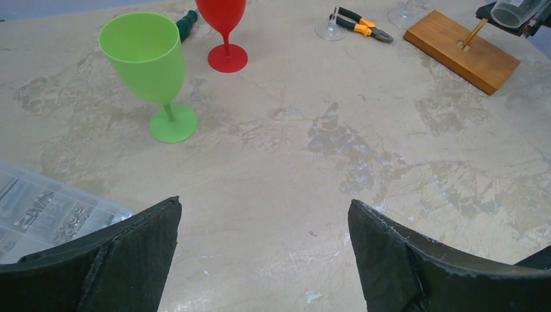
Q1. In the camera image, if the gripper moves a little to the left, is it moving away from or toward the green goblet?
A1. Toward

Q2. Measured horizontally, which side edge of the photo is a longer distance from the green goblet: right or left?
A2. Right

